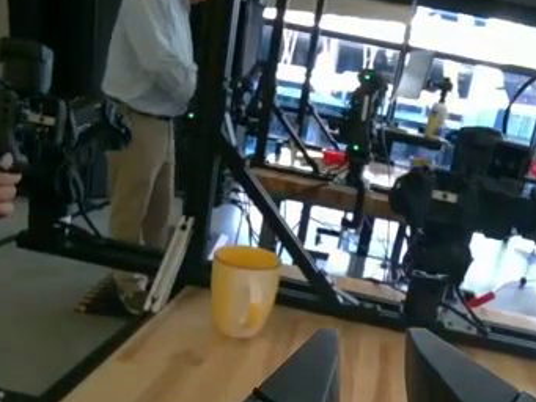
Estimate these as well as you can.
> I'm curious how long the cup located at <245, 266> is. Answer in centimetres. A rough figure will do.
Around 12 cm, longest side.
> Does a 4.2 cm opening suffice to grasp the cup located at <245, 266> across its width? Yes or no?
No.
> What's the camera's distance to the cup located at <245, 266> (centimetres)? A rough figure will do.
The cup located at <245, 266> sits about 66 cm away.
